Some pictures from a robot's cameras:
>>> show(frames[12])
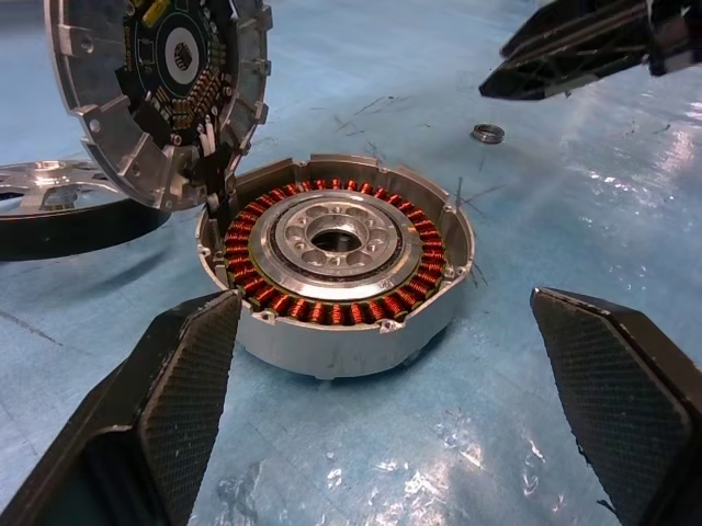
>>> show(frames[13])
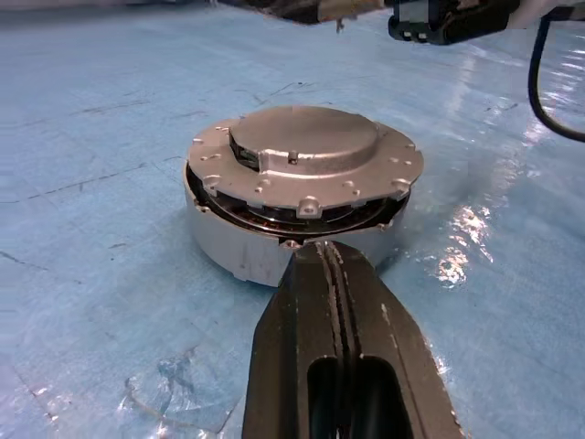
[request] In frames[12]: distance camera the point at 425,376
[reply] Close to 14.7 centimeters.
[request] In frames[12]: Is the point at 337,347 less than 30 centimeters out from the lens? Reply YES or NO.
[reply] YES
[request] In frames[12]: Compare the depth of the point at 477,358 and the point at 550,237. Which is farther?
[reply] The point at 550,237 sits farther back.
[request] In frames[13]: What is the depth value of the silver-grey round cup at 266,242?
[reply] The camera is 12.0 centimeters from the silver-grey round cup at 266,242.
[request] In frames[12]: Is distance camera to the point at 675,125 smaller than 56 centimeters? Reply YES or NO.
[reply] YES
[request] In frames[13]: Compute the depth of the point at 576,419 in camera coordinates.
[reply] 11.1 centimeters, roughly.
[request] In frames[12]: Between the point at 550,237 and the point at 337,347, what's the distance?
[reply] Approximately 13.5 centimeters.
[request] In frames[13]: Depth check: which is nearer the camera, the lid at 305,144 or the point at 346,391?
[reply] Pretty sure it's the point at 346,391.
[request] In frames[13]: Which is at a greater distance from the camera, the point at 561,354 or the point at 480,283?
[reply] The more distant is the point at 480,283.
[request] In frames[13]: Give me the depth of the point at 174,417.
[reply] Around 10.3 centimeters.
